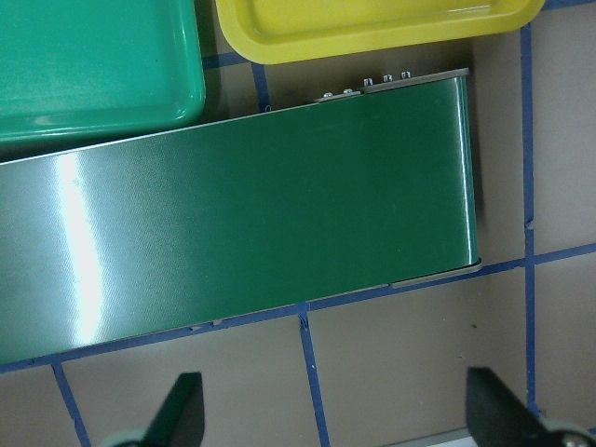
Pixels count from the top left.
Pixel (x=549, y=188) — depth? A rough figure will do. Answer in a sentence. The depth is 17 in.
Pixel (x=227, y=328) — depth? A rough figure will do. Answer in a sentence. The depth is 17 in.
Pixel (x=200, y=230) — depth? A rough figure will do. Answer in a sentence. The depth is 13 in.
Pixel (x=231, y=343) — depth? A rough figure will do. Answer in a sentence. The depth is 17 in.
